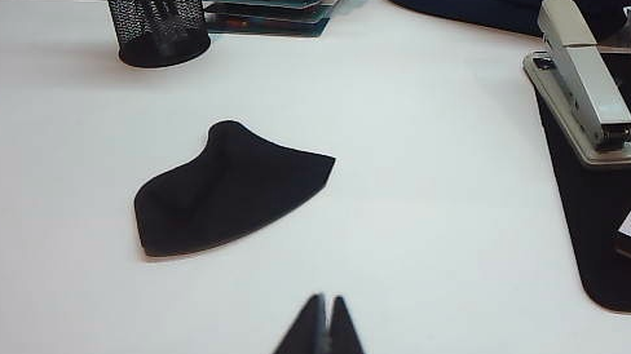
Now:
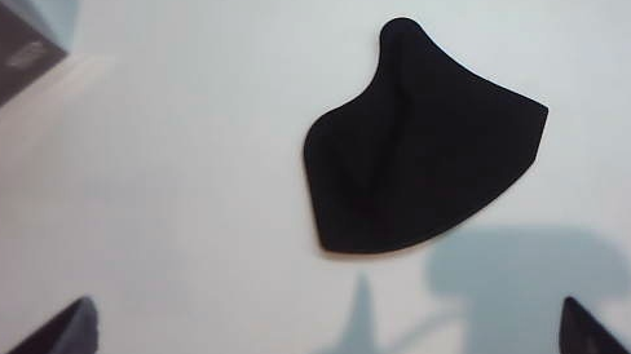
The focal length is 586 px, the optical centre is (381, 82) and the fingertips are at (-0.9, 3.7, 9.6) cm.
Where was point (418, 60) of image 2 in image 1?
[238, 140]
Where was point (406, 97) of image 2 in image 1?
[227, 158]
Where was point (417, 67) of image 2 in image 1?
[237, 143]
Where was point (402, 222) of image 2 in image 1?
[213, 227]
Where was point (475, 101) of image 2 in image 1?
[282, 158]
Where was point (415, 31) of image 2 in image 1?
[236, 126]
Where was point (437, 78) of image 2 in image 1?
[253, 148]
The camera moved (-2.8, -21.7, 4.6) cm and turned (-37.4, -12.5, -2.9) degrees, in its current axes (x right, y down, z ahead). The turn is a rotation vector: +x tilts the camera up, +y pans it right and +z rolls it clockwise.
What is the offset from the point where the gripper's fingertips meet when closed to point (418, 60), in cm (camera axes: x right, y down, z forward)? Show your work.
Match in image 1: (238, 140)
Lens distortion: small
With the camera's turn undone = (238, 140) rotated by (37.4, 12.5, 2.9) degrees = (368, -283)
Disparity in y = -283 - 60 = -343 px
Pixels from centre = -283 - 82 = -365 px
Depth = (focal length * move down - pixels from centre * move ahead) / disparity = (586 * (-21.7) - (-365) * 4.6) / (-343) = (-12716.2 - (-1679)) / (-343) = -11037.2 / (-343) = 32.2 cm
Right of the camera = (x - centre x) * depth / focal length = (418 - 381) * 32.2 / 586 = 2.0 cm
Down from the camera = (y - centre y) * depth / focal length = (60 - 82) * 32.2 / 586 = -1.2 cm
Offset = (right, down, depth) - fingertips = (2.0, -1.2, 32.2) - (-0.9, 3.7, 9.6) = (2.9, -4.9, 22.6) cm
Would closing now pinch that exact spot? no
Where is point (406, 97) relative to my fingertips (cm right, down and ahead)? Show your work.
Match in image 1: (227, 158)
Lens distortion: small
With the camera's turn undone = (227, 158) rotated by (37.4, 12.5, 2.9) degrees = (357, -259)
Disparity in y = -259 - 97 = -356 px
Pixels from centre = -259 - 82 = -341 px
Depth = (focal length * move down - pixels from centre * move ahead) / disparity = (586 * (-21.7) - (-341) * 4.6) / (-356) = (-12716.2 - (-1568.6)) / (-356) = -11147.6 / (-356) = 31.3 cm
Right of the camera = (x - centre x) * depth / focal length = (406 - 381) * 31.3 / 586 = 1.3 cm
Down from the camera = (y - centre y) * depth / focal length = (97 - 82) * 31.3 / 586 = 0.8 cm
Offset = (right, down, depth) - fingertips = (1.3, 0.8, 31.3) - (-0.9, 3.7, 9.6) = (2.2, -2.9, 21.7) cm
Would closing now pinch that exact spot? no
